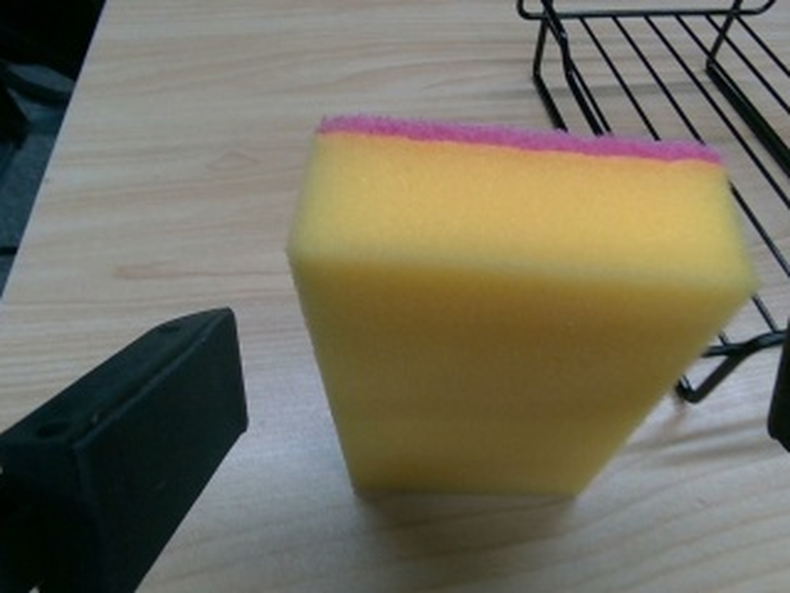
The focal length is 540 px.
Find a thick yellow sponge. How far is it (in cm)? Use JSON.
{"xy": [522, 270], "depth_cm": 7.7}
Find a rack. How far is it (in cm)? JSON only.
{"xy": [675, 72], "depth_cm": 30.5}
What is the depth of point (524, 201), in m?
0.082
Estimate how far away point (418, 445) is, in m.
0.129
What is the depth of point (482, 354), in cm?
9.3
